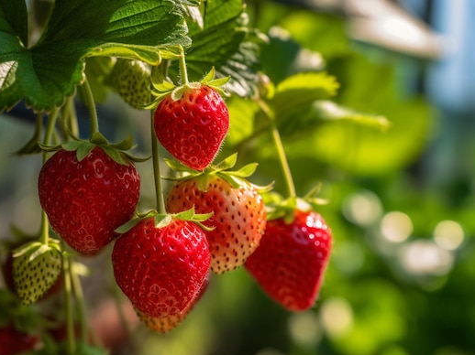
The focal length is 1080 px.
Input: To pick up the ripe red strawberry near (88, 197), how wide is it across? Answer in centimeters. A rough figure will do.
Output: Around 3 cm across.
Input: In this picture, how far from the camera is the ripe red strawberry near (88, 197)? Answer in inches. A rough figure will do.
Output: About 14 in from the camera.
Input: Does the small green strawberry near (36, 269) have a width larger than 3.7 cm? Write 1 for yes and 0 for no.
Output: 0
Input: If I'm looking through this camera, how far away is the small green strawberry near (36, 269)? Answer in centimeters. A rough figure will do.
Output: Roughly 38 cm from the viewpoint.
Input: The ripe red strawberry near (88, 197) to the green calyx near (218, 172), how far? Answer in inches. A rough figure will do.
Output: approx 2 in
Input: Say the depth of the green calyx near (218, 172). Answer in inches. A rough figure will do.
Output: That's 16 in.
